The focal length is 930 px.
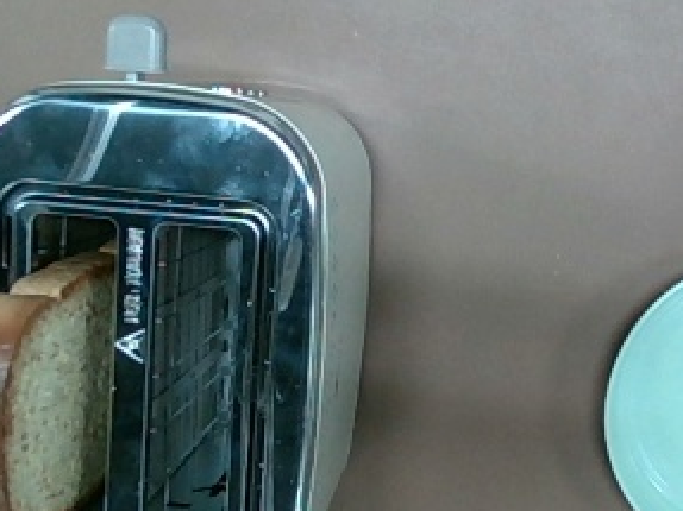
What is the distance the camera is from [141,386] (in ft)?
1.342

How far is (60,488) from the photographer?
0.414 meters

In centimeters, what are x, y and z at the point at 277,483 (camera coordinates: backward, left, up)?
(-41.0, 2.6, -9.7)

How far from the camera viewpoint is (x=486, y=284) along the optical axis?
564 millimetres

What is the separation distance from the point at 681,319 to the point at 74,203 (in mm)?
351

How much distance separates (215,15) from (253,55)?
33mm

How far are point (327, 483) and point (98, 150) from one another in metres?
0.204

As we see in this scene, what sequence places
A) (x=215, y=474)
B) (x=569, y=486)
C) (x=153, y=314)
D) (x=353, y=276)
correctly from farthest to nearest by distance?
1. (x=569, y=486)
2. (x=353, y=276)
3. (x=215, y=474)
4. (x=153, y=314)

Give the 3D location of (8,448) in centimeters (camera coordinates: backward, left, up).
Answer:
(-37.3, 12.3, -7.2)

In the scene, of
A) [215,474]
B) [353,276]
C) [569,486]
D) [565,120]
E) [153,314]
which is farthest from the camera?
[569,486]

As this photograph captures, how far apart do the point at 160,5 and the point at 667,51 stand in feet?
1.000

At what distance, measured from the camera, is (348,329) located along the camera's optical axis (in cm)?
49.8

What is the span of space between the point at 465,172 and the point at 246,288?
0.206m

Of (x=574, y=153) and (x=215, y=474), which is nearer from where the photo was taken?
(x=215, y=474)

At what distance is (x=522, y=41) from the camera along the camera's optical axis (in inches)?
21.12

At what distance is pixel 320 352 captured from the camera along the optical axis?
0.406m

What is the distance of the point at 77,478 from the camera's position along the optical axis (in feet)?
1.400

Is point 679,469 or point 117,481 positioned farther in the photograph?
point 679,469

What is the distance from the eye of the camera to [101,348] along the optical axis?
0.434 meters

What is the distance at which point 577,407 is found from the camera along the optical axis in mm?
567

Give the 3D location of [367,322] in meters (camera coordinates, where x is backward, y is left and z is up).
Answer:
(-0.579, -0.018, -0.041)

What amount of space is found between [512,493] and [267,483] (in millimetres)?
228

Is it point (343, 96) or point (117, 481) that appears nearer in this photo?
point (117, 481)
